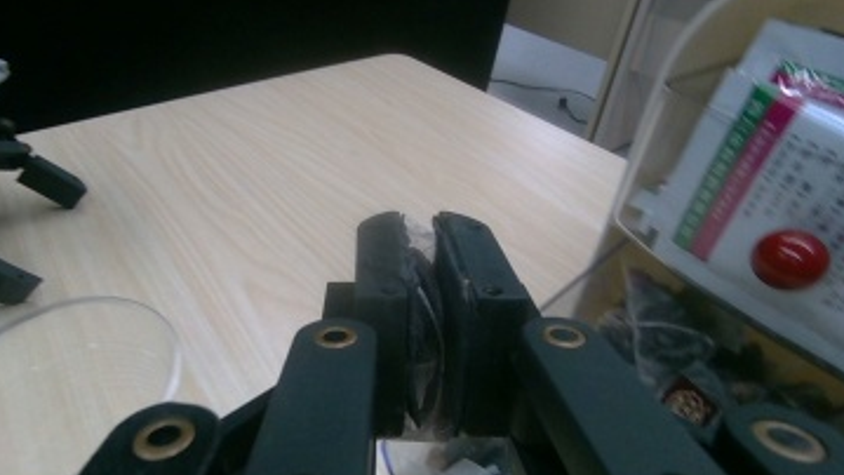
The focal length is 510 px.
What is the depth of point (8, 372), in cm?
25.9
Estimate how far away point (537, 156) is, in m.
0.458
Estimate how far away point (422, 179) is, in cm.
41.8
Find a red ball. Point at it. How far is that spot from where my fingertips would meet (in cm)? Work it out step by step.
Where the fingertips would meet: pixel (411, 248), depth: about 11.2 cm
Red ball: pixel (791, 259), depth: about 13.9 cm
Ahead = object depth - fingertip depth = 13.9 - 11.2 = 2.7 cm
Right of the fingertips: about 10.6 cm
Down from the fingertips: about 0.5 cm
Straight-line distance = sqrt(ahead^2 + right^2 + down^2) = sqrt(2.7^2 + 10.6^2 + 0.5^2) = 10.9 cm
